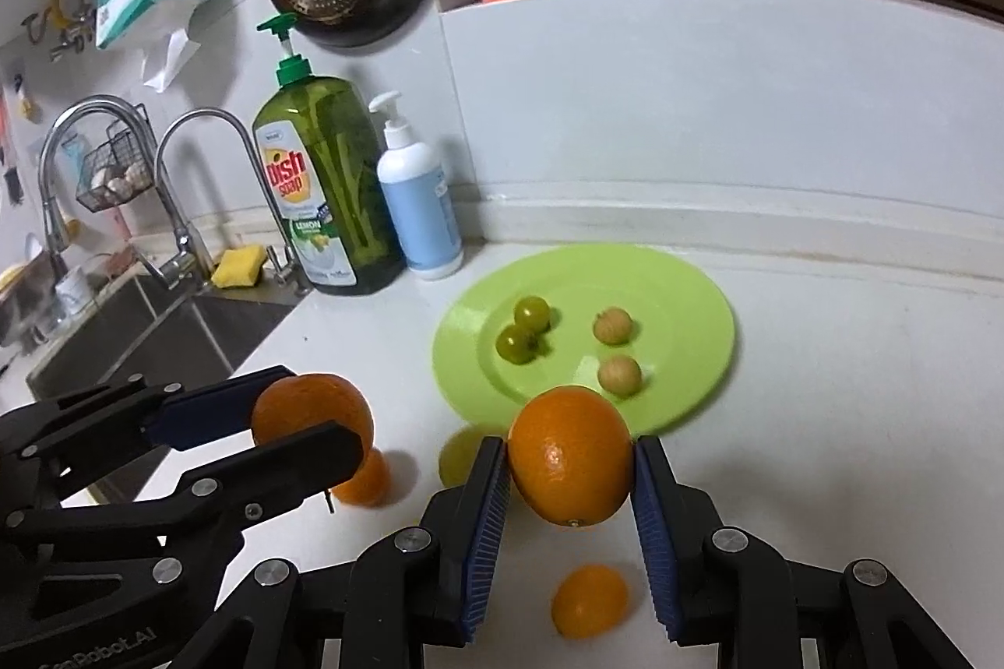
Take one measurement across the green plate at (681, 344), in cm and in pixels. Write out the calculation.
True span ~ 22.3 cm
Edge pixels: (437, 329), (733, 345)
Span in the image = sqrt((733 - 437)**2 + (345 - 329)**2) = 296 px
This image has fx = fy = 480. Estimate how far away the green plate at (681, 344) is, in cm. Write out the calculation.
Depth = focal length * true span / span in the image = 480 * 22.3 / 296 = 36.2 cm
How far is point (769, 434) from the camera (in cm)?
27.4
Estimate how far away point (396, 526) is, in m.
0.256
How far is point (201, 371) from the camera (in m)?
0.435
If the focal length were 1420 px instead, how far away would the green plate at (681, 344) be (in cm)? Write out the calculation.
Depth = focal length * true span / span in the image = 1420 * 22.3 / 296 = 107.0 cm
